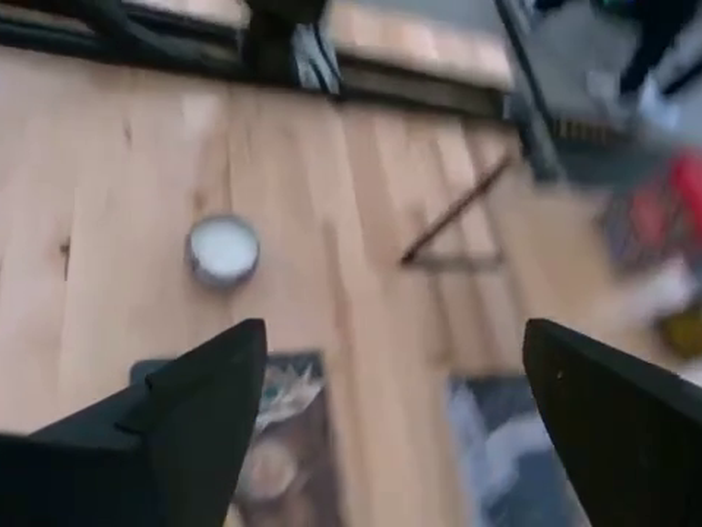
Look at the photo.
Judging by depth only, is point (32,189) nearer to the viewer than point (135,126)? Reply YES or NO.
YES.
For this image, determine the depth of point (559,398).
9.4 centimetres.
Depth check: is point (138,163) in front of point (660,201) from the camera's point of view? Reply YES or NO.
NO.
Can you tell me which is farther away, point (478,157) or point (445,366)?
Point (478,157).
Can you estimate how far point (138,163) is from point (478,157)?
40.7 centimetres.
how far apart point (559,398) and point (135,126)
45.5 centimetres.
